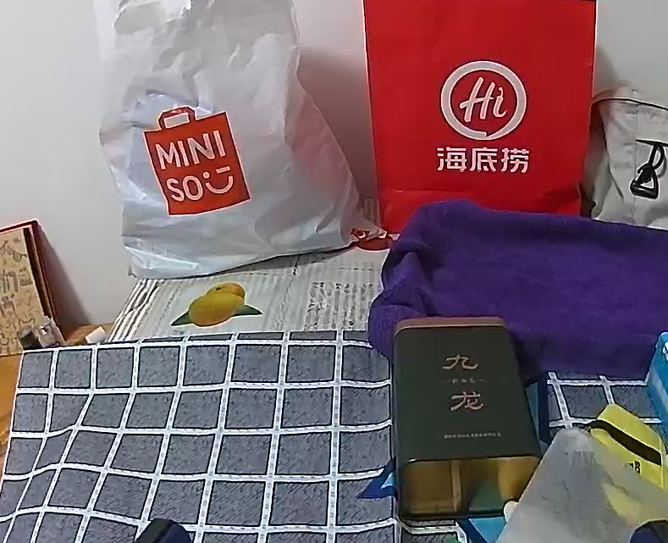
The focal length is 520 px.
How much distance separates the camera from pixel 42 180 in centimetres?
72.4

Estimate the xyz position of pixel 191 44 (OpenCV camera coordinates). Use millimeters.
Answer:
(-125, -197, 406)

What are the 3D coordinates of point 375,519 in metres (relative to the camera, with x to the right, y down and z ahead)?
(0.022, 0.146, 0.283)

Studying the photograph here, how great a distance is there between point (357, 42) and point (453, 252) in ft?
0.963

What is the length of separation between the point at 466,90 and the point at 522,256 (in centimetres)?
18.3

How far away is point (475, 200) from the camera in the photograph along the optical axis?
0.550 m

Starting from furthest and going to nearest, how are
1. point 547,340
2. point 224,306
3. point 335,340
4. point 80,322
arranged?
point 80,322, point 224,306, point 335,340, point 547,340

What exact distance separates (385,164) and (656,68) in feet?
1.326

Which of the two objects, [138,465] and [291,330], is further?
[291,330]

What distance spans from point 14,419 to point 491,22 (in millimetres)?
569

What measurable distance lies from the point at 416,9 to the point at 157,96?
25.0cm

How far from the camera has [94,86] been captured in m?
0.651

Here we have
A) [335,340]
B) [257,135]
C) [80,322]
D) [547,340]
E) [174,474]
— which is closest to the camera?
[174,474]

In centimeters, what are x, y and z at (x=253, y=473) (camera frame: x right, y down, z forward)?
(-5.7, 13.2, 32.8)

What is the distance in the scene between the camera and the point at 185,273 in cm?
55.2

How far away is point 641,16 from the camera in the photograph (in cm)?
53.8

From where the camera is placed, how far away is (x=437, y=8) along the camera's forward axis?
0.455m

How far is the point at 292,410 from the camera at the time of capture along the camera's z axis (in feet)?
1.208

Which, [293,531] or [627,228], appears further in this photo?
[627,228]

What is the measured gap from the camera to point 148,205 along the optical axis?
19.72 inches

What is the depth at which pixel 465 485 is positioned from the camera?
265 millimetres

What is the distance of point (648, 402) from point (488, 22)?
376 millimetres

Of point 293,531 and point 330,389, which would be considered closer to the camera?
point 293,531
